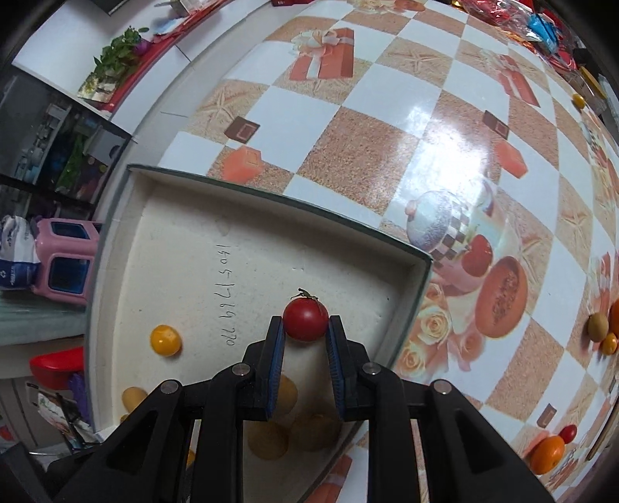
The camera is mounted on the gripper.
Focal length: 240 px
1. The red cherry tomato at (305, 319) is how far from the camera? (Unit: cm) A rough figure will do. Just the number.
11
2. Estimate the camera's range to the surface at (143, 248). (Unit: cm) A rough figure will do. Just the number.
16
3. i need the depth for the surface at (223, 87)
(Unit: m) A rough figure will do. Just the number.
0.16
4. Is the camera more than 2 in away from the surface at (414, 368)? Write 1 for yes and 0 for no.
1
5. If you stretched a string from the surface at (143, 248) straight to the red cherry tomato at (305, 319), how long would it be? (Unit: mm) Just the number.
145
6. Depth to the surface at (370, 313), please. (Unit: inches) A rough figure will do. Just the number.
5
